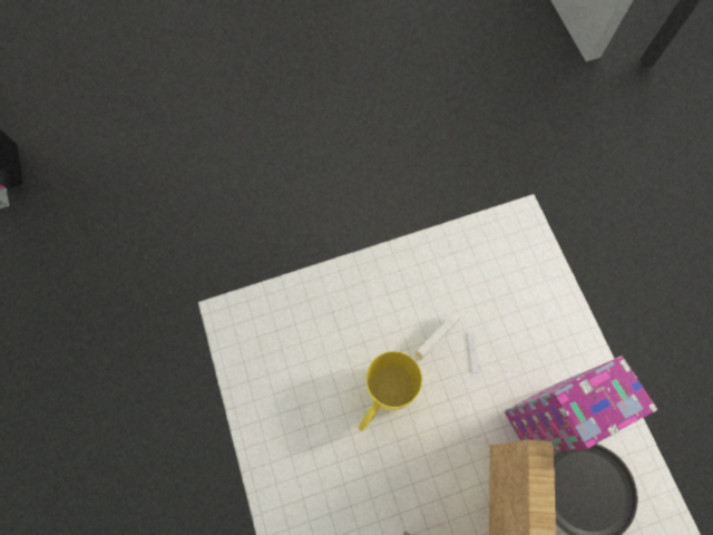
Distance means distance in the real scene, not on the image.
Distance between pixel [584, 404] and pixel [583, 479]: 26 cm
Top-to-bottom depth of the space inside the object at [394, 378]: 9 cm
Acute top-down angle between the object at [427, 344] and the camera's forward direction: 49 degrees
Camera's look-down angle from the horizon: 71 degrees
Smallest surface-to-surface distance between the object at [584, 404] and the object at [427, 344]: 13 cm
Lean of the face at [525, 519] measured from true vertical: 2 degrees
